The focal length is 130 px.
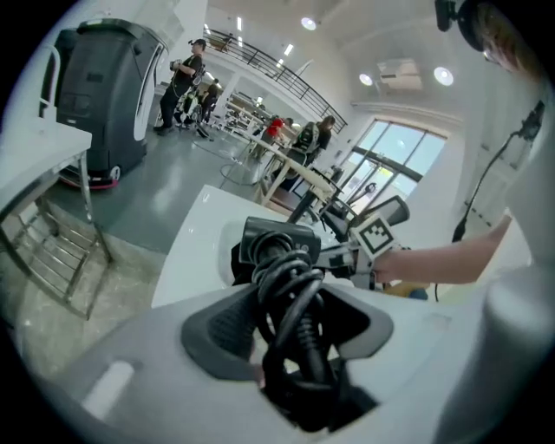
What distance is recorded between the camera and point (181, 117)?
200.4 cm

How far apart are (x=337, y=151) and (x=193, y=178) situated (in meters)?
6.092

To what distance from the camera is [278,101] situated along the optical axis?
4088mm

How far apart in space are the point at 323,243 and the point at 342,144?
6406 mm

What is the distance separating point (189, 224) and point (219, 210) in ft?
0.393

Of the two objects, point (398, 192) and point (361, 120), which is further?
point (361, 120)

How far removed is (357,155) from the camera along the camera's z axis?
16.201 ft

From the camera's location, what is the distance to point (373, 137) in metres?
4.431

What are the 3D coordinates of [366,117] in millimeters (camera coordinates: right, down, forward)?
(3719, -4721, 4421)

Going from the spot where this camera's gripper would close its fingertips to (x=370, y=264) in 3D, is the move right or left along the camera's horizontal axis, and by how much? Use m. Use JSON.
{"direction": "right", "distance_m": 0.158}

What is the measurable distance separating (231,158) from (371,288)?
2.899 m

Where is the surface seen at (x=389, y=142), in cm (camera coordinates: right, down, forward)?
(410.8, -307.6, 381.8)

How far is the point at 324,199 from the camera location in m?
0.892

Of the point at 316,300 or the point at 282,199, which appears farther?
the point at 282,199

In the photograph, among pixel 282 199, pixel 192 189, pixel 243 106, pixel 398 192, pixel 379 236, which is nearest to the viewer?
pixel 379 236

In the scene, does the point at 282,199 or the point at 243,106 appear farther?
the point at 243,106

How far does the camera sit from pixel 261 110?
417.9 centimetres

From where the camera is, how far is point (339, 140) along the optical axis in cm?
537.0

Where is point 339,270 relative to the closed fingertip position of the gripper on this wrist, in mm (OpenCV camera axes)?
(116, 59, 162)

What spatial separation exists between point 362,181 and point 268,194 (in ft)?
16.850

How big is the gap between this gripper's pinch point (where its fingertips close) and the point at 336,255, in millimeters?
179

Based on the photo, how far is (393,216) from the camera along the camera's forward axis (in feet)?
3.123

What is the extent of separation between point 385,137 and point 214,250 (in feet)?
21.766

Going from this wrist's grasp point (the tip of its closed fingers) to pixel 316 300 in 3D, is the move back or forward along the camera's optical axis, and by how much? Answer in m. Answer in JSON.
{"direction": "back", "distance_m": 0.031}

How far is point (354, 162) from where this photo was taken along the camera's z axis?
16.494 feet

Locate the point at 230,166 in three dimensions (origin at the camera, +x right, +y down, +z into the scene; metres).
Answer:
(-0.945, -0.970, 2.099)

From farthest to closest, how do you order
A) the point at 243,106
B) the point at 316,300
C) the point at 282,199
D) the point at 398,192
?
the point at 243,106, the point at 398,192, the point at 282,199, the point at 316,300
